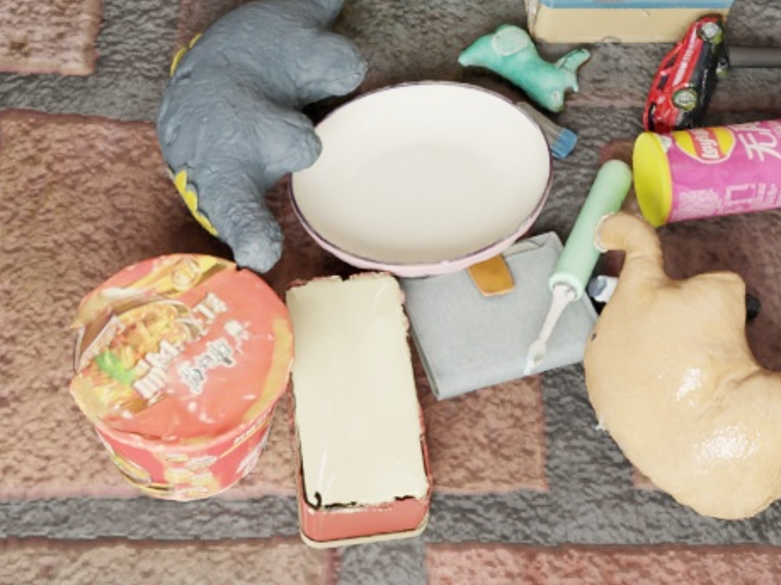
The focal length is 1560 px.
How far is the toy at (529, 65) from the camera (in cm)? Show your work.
Opposite edges: (474, 41), (576, 91)
Physical size: about 9.1 cm
Size in pixels = sqrt((576 - 474)^2 + (91 - 41)^2) = 114 px
Depth = focal length * physical size / size in pixels = 1560 * 9.1 / 114 = 124.5 cm
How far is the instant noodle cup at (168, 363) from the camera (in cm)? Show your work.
Opposite edges: (181, 254), (181, 501)
Physical size: about 15.7 cm
Size in pixels = 501 - 254 = 247 px
Depth = focal length * physical size / size in pixels = 1560 * 15.7 / 247 = 99.2 cm
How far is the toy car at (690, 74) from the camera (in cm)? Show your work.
Opposite edges: (717, 15), (659, 133)
Physical size: about 10.5 cm
Size in pixels = sqrt((717 - 659)^2 + (133 - 15)^2) = 131 px
Depth = focal length * physical size / size in pixels = 1560 * 10.5 / 131 = 125.0 cm
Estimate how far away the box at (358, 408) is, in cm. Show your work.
Opposite edges: (351, 275), (367, 542)
Physical size: about 17.6 cm
Size in pixels = sqrt((367 - 351)^2 + (542 - 275)^2) = 267 px
Depth = focal length * physical size / size in pixels = 1560 * 17.6 / 267 = 102.8 cm
